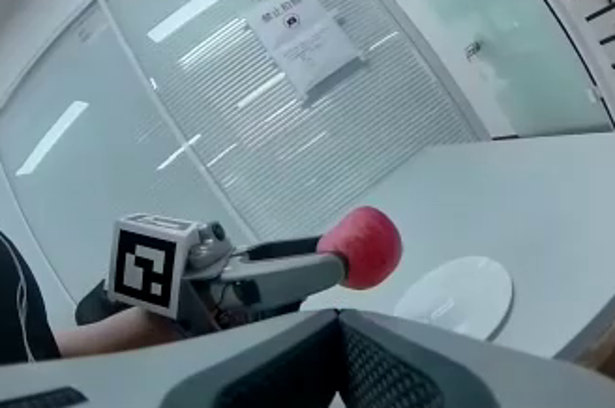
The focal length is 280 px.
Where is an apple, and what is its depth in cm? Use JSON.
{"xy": [360, 246], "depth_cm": 22.4}
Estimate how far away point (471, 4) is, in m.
1.596
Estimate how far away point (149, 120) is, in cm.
112.2
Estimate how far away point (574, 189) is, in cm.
31.6
